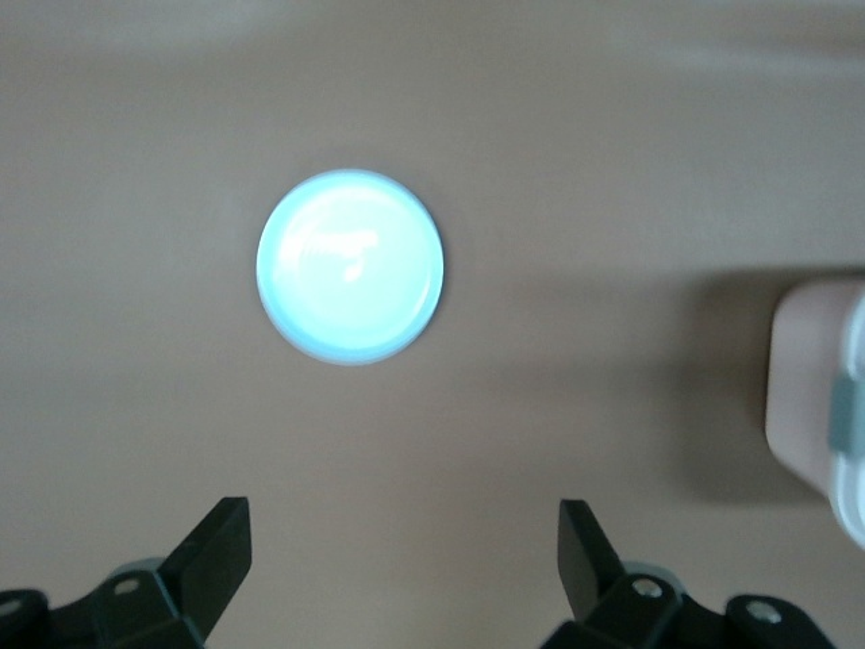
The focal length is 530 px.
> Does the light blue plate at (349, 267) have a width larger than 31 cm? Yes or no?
No
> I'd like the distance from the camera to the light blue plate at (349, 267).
Roughly 52.7 cm
